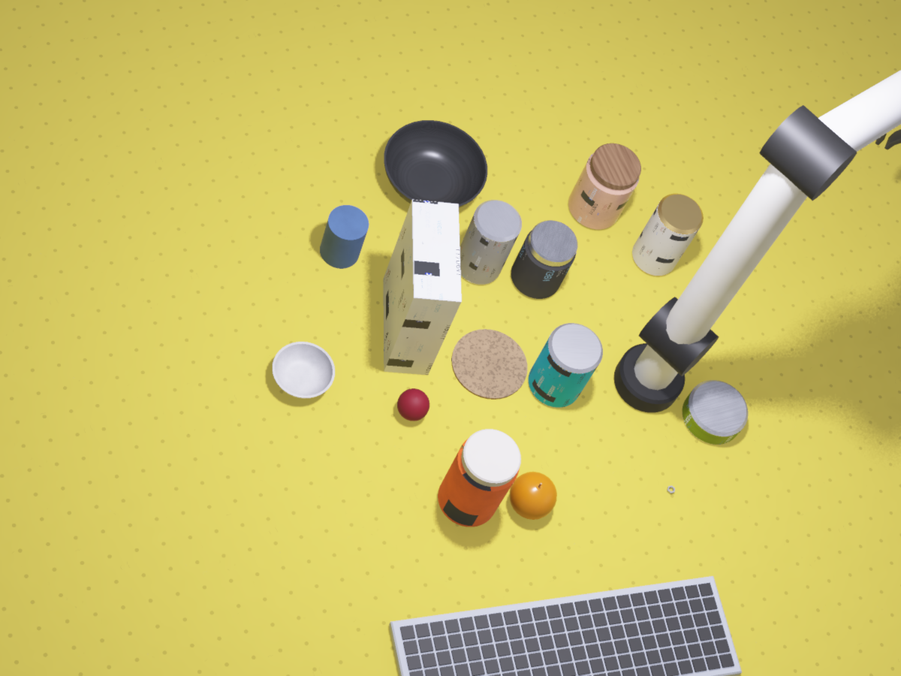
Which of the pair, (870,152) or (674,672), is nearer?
(674,672)

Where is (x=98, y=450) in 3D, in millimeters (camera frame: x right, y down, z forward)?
(-437, 139, 2073)

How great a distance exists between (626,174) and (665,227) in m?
0.095

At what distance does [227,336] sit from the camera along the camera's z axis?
7.177 feet

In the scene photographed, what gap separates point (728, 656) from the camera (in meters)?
2.108

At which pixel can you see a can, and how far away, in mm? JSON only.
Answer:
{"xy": [565, 365], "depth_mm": 2150}

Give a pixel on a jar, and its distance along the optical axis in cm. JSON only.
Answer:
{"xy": [604, 186], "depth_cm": 231.2}

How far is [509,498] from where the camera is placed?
214.4 cm

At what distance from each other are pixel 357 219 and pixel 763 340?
60.8 cm

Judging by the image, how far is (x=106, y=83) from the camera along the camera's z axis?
91.90 inches

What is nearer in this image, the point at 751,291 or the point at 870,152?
the point at 751,291

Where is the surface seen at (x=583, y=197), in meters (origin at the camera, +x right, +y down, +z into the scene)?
(0.187, -0.197, 2.352)

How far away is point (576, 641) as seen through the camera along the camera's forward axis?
81.60 inches

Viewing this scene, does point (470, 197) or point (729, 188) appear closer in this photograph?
point (470, 197)

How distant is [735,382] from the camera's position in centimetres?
232.7

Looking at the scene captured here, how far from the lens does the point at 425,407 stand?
216.1 cm

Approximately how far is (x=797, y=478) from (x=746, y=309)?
265mm

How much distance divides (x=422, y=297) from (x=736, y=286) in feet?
1.249

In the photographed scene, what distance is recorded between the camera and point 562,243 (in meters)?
2.249
